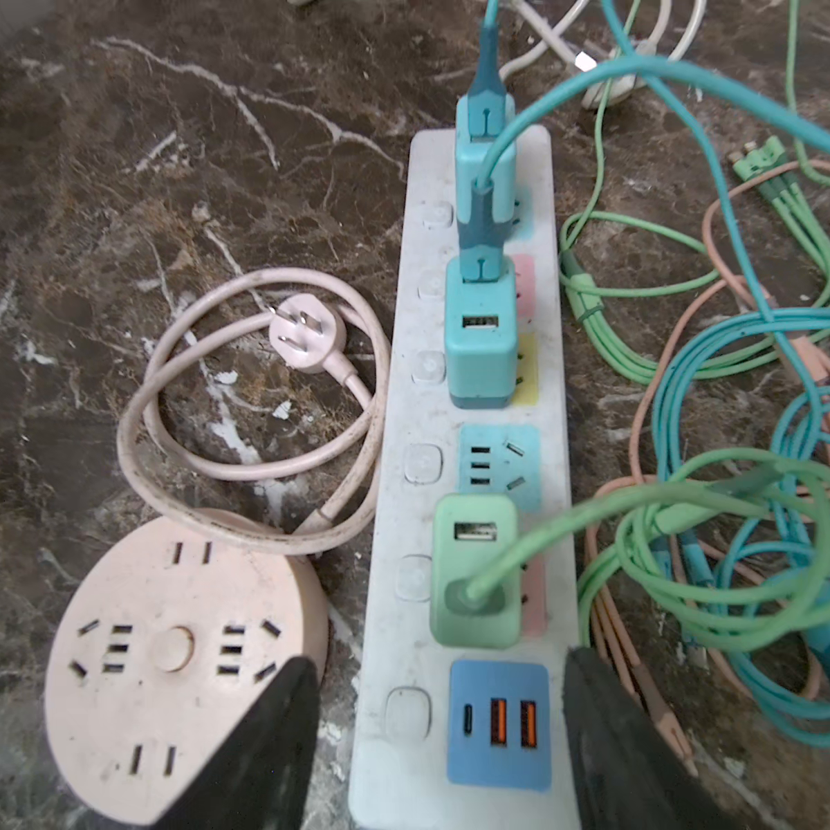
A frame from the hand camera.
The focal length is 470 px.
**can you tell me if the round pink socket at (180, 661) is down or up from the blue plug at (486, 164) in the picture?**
Down.

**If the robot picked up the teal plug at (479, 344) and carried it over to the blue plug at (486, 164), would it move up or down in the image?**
Up.

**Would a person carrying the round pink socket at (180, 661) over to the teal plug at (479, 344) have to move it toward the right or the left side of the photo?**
Right.

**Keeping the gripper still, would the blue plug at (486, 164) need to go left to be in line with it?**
Yes.

